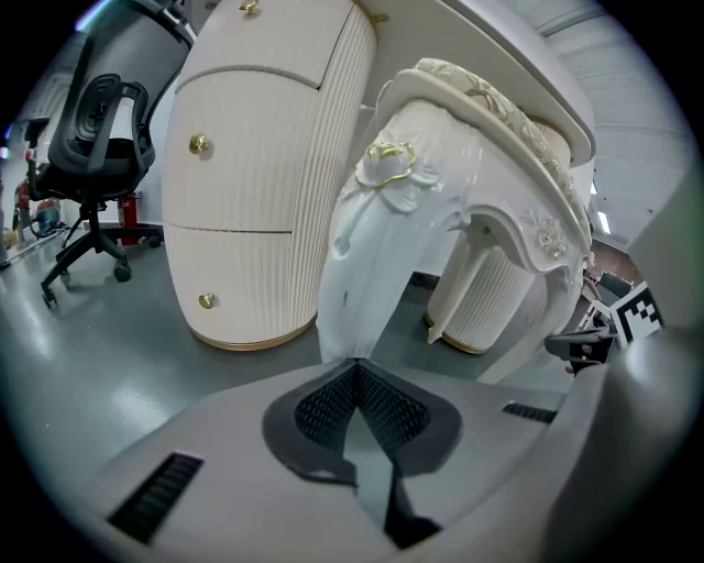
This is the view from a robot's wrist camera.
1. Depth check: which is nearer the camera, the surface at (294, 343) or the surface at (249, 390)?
the surface at (249, 390)
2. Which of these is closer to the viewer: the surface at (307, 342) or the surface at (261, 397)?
the surface at (261, 397)
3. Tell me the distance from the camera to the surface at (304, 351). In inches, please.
around 13.5 in
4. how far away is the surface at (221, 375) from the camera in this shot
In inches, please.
around 9.6 in
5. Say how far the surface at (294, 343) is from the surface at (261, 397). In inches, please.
around 12.7 in
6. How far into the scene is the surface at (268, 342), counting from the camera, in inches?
around 12.9 in
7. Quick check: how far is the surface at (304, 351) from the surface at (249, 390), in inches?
around 11.9 in
